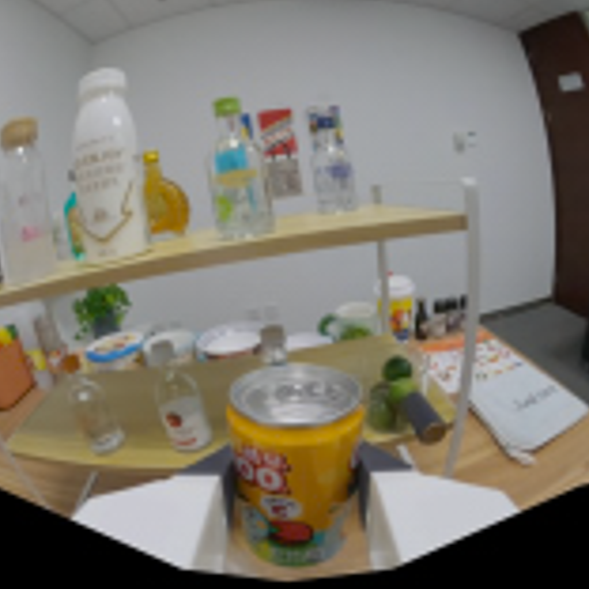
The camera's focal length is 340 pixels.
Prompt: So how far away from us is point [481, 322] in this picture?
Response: 228 centimeters.

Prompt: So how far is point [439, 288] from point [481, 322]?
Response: 51 centimeters.

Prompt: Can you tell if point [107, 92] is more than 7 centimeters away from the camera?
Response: Yep.

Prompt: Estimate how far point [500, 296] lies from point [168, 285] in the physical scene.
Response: 246 centimeters.

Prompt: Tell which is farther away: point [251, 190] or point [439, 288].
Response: Point [439, 288].

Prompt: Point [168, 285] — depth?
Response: 200 centimeters.

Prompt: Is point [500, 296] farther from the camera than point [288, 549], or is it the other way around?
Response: Point [500, 296].

